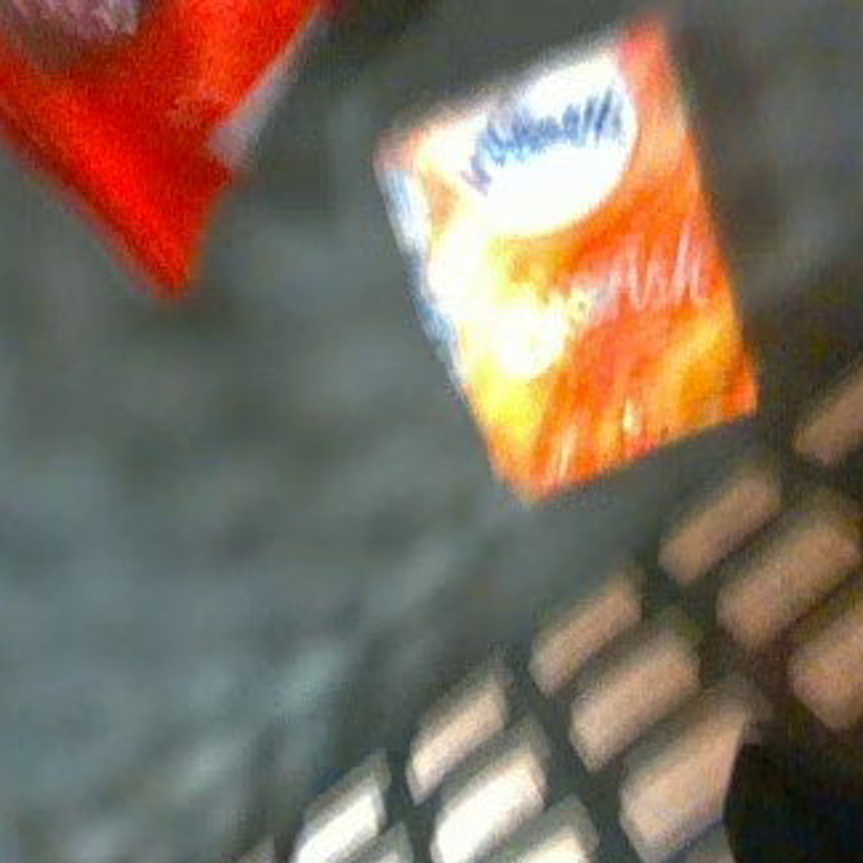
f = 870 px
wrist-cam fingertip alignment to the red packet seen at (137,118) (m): 0.036 to the left, 0.063 up
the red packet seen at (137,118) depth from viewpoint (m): 0.139
